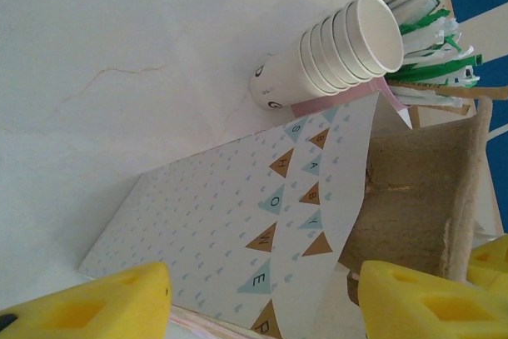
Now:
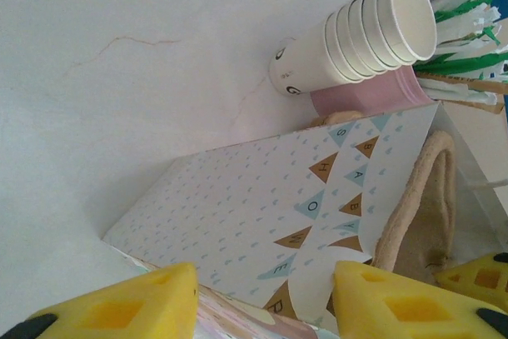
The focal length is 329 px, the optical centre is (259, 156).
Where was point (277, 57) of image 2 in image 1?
[257, 75]
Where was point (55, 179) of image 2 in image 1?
[53, 212]
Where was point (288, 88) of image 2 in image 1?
[270, 103]
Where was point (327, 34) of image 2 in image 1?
[302, 52]
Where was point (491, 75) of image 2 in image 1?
[456, 80]
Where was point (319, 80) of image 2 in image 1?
[298, 94]
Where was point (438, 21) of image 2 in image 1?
[403, 33]
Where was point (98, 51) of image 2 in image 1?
[85, 84]
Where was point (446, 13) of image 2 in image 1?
[410, 26]
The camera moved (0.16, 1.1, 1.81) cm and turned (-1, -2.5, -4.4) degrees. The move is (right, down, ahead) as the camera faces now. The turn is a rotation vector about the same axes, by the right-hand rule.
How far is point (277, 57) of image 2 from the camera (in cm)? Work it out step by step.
In image 1: (257, 75)
Lens distortion: small
Corrected for the turn = (257, 75) rotated by (1, 2.5, 4.4) degrees = (278, 69)
Parallax in y = 69 - 57 = 12 px
Pixels from centre = 69 - 156 = -87 px
Depth = (focal length * move down - pixels from centre * move ahead) / parallax = (329 * 1.1 - (-87) * 1.81) / 12 = (361.9 - (-157.47)) / 12 = 519.37 / 12 = 43.3 cm
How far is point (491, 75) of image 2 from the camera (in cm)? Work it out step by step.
In image 1: (456, 80)
Lens distortion: small
Corrected for the turn = (456, 80) rotated by (1, 2.5, 4.4) degrees = (483, 88)
Parallax in y = 88 - 75 = 13 px
Pixels from centre = 88 - 156 = -68 px
Depth = (focal length * move down - pixels from centre * move ahead) / parallax = (329 * 1.1 - (-68) * 1.81) / 13 = (361.9 - (-123.08)) / 13 = 484.98 / 13 = 37.3 cm
